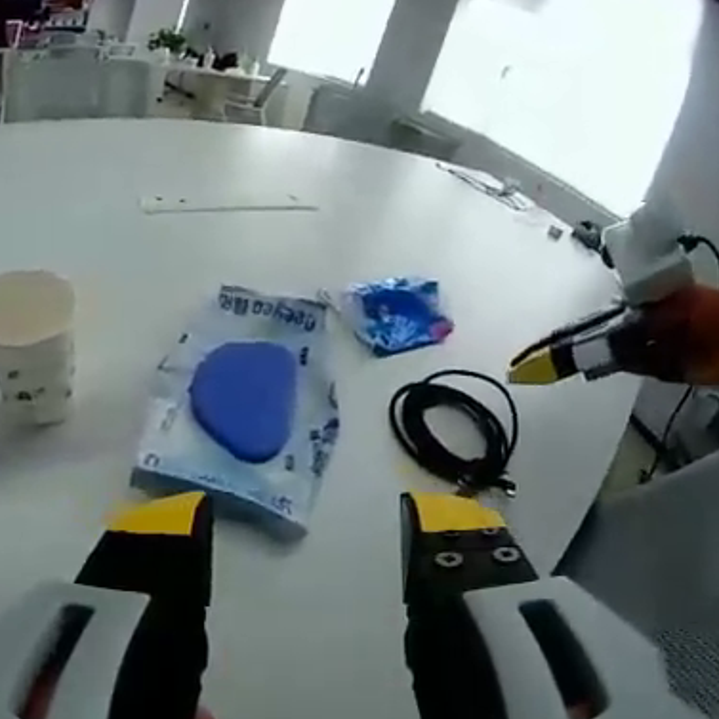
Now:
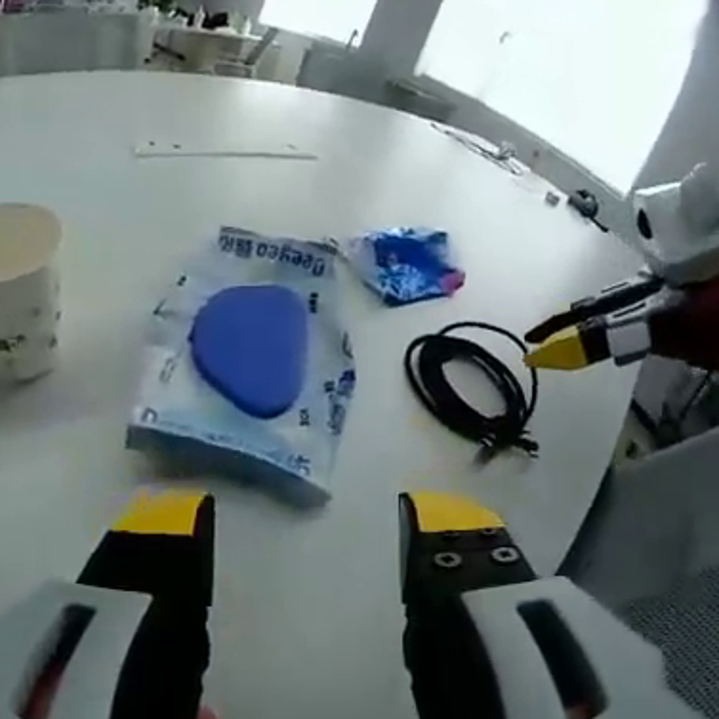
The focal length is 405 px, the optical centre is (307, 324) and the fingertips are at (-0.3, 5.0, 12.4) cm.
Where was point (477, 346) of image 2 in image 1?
[461, 392]
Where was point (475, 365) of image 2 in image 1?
[459, 409]
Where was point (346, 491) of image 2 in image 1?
[325, 526]
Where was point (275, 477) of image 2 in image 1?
[259, 515]
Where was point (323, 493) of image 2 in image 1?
[302, 529]
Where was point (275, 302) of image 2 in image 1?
[268, 357]
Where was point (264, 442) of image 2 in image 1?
[251, 484]
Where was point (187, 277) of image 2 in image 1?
[189, 334]
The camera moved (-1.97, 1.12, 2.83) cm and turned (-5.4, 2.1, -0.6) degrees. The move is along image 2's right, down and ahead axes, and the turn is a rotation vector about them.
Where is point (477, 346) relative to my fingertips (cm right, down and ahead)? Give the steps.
In image 1: (461, 392)
Lens distortion: small
With the camera's turn undone = (461, 392) rotated by (5.4, -2.1, 0.6) degrees = (442, 354)
Shift in x = 442 - 477 = -35 px
Pixels from centre = 442 - 307 = 135 px
Depth = (focal length * move right - pixels from centre * move ahead) / shift = (405 * (-1.97) - 135 * 2.83) / (-35) = (-797.85 - 382.05) / (-35) = -1179.9 / (-35) = 33.7 cm
Right of the camera ≈ 15.1 cm
Down from the camera ≈ 2.0 cm
Offset = (right, down, depth) - fingertips = (15.1, 2.0, 33.7) - (-0.3, 5.0, 12.4) = (15.4, -3.0, 21.3) cm
Between the fingers? no
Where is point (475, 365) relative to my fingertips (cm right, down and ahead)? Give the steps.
In image 1: (459, 409)
Lens distortion: small
With the camera's turn undone = (459, 409) rotated by (5.4, -2.1, 0.6) degrees = (439, 370)
Shift in x = 439 - 475 = -36 px
Pixels from centre = 439 - 307 = 132 px
Depth = (focal length * move right - pixels from centre * move ahead) / shift = (405 * (-1.97) - 132 * 2.83) / (-36) = (-797.85 - 373.56) / (-36) = -1171.41 / (-36) = 32.5 cm
Right of the camera ≈ 14.4 cm
Down from the camera ≈ 3.5 cm
Offset = (right, down, depth) - fingertips = (14.4, 3.5, 32.5) - (-0.3, 5.0, 12.4) = (14.7, -1.5, 20.1) cm
Between the fingers? no
